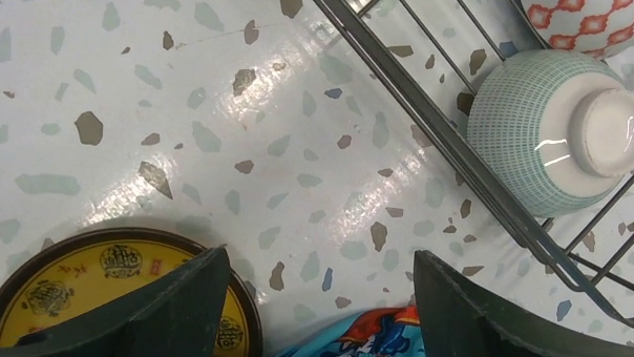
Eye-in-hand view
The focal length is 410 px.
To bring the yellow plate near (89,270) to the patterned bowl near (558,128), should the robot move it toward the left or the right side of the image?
right
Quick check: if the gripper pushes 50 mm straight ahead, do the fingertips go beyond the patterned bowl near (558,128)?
no
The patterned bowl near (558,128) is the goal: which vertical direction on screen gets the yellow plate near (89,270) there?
up
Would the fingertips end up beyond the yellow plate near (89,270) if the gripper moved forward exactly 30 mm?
no
